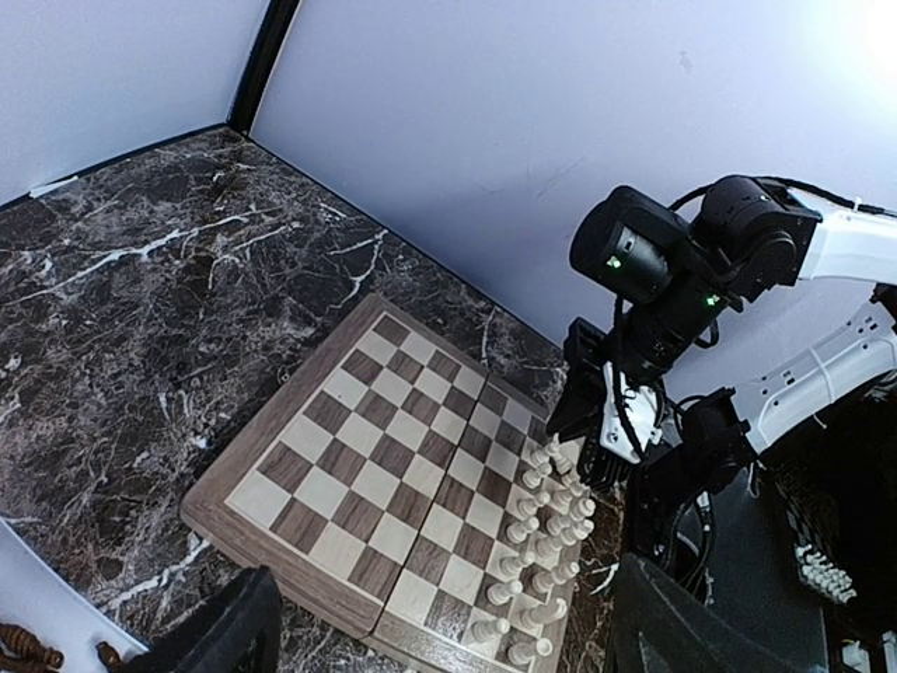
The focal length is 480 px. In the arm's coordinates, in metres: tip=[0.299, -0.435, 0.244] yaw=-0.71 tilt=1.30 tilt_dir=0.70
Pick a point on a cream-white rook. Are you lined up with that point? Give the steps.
Cream-white rook: at (499, 595)
Where the gripper would land if it went straight down: below the picture
Error right in the picture: about 0.147 m
Error up in the picture: about 0.075 m
Picture right, in the arm's axes = (cos(yaw), sin(yaw)) = (cos(-0.71), sin(-0.71)) = (0.758, -0.652)
Picture up, in the arm's axes = (-sin(yaw), cos(yaw)) = (0.652, 0.758)
Move = error right * picture right + error up * picture up = 0.147 * (0.758, -0.652) + 0.075 * (0.652, 0.758) = (0.160, -0.039) m
Target = tip + move = (0.299, -0.435) + (0.160, -0.039) = (0.459, -0.474) m
Length of the move = sqrt(0.160^2 + (-0.039)^2) = 0.165 m
Lined up (within 0.02 m)? 0.165 >= 0.02, so no
